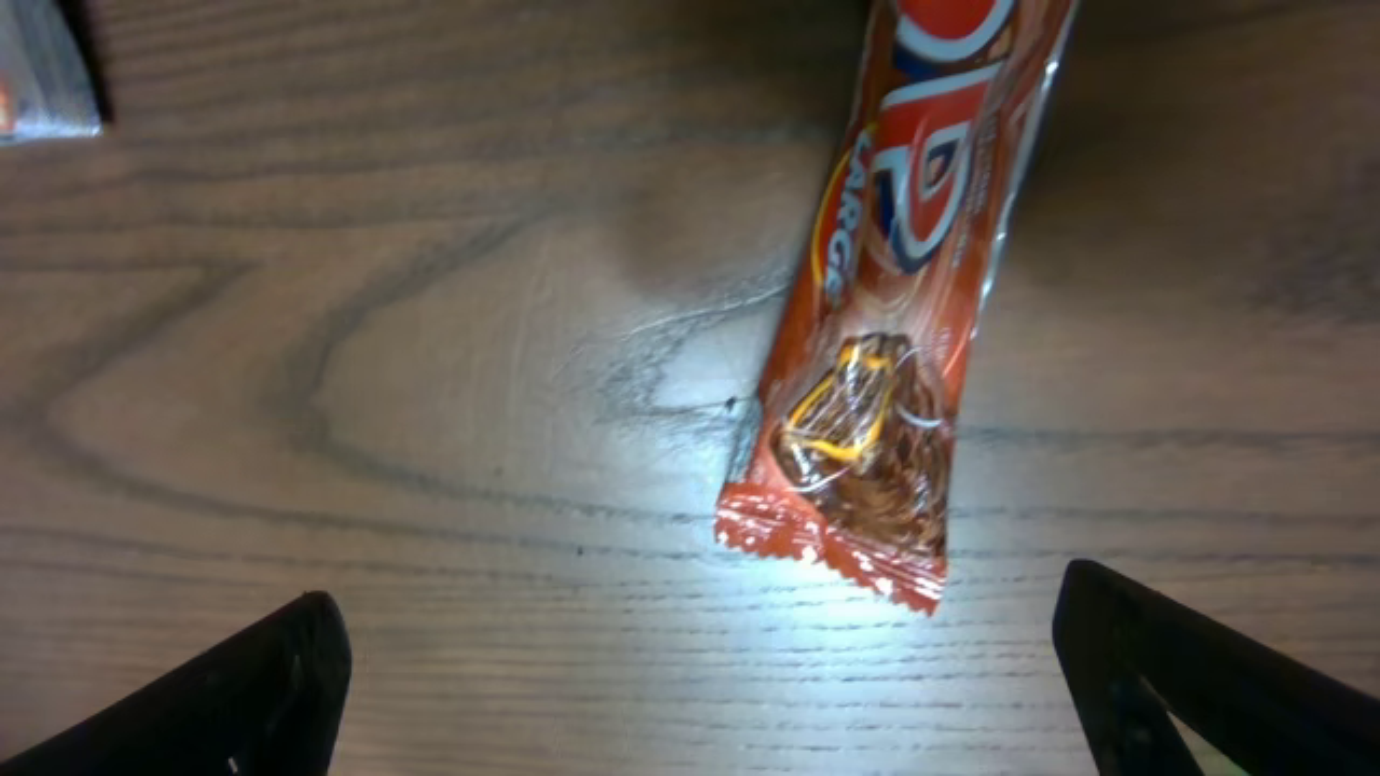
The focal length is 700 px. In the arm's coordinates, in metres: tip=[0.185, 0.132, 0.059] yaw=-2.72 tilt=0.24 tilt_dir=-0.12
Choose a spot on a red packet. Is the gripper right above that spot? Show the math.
Red packet: at (835, 492)
Where the gripper would land: (740, 468)
Error right in the image ≈ 0.019 m
Error up in the image ≈ -0.001 m
Image right, in the arm's axes = (cos(yaw), sin(yaw)) = (cos(-2.72), sin(-2.72)) = (-0.912, -0.409)
Image up, in the arm's axes = (-sin(yaw), cos(yaw)) = (0.409, -0.912)
Move = error right × image right + error up × image up = 0.019 × (-0.912, -0.409) + (-0.001) × (0.409, -0.912) = (-0.018, -0.007) m
Goal = tip + move = (0.185, 0.132) + (-0.018, -0.007) = (0.167, 0.125) m
Length of the move = √((-0.018)² + (-0.007)²) = 0.019 m
Lined up (within 0.02 m)? 0.019 < 0.02, so yes
